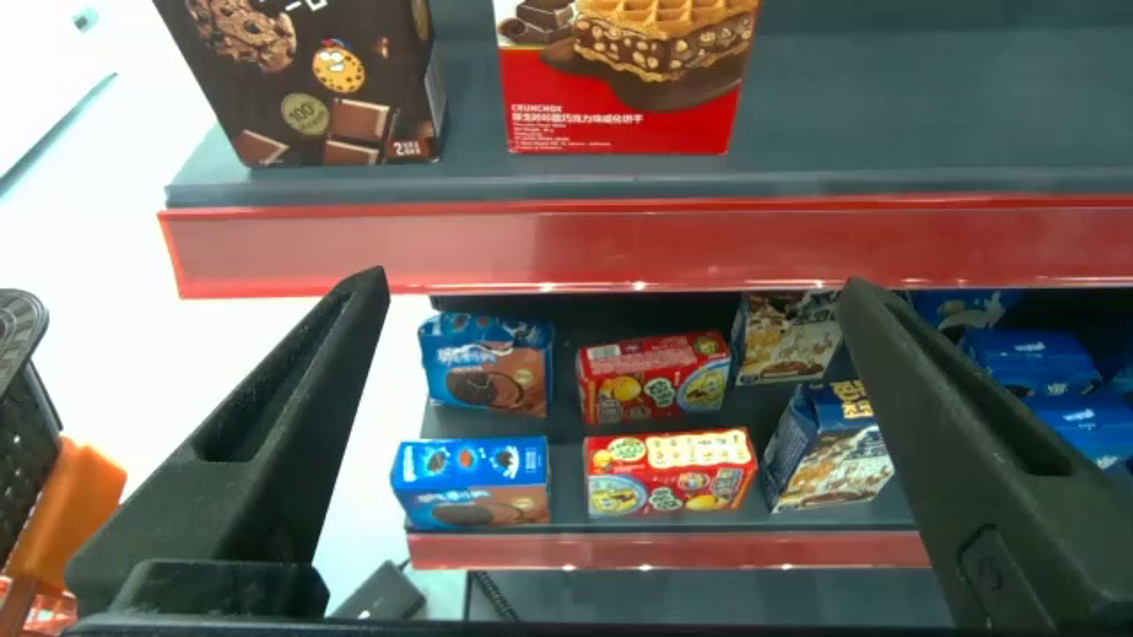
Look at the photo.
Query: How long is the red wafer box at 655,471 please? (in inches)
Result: 5.3 in
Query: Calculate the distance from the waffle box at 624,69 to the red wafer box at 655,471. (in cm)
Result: 33.2 cm
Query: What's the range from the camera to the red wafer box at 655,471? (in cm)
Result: 45.7 cm
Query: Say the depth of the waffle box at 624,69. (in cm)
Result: 19.9 cm
